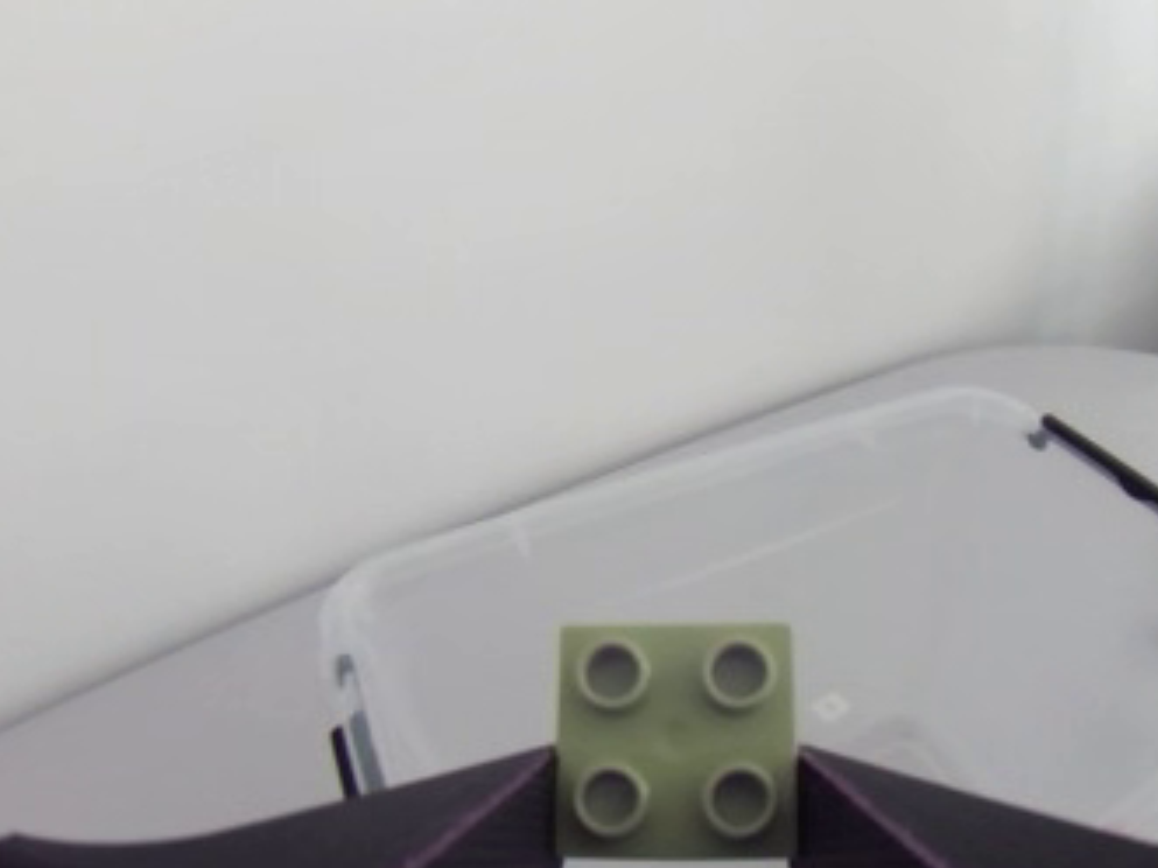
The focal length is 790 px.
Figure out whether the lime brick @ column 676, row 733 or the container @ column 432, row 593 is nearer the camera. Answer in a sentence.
In this photo, of the container @ column 432, row 593 and the lime brick @ column 676, row 733, the one closer to the camera is the lime brick.

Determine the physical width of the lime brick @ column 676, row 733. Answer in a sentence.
Edge to edge, the lime brick @ column 676, row 733 spans 1.2 in.

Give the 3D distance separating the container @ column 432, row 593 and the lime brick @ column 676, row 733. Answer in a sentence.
Between the container @ column 432, row 593 and the lime brick @ column 676, row 733, the distance is 6.6 in.

